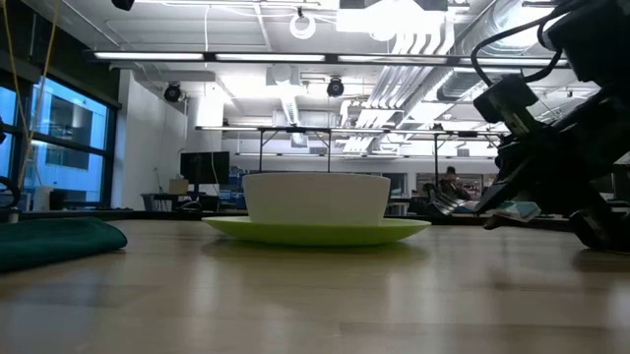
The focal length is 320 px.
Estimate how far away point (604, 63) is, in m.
0.279
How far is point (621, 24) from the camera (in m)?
0.264
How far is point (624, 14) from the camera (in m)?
0.262
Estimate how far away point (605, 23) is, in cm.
26.6
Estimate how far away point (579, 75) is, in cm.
30.4
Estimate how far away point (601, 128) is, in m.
0.272
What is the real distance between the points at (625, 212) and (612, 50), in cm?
13.7
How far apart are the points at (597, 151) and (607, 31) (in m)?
0.100
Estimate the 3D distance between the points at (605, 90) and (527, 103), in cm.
9.4
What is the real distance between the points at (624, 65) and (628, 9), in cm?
4.4
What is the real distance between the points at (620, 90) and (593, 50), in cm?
4.5
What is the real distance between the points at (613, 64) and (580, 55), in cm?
2.6
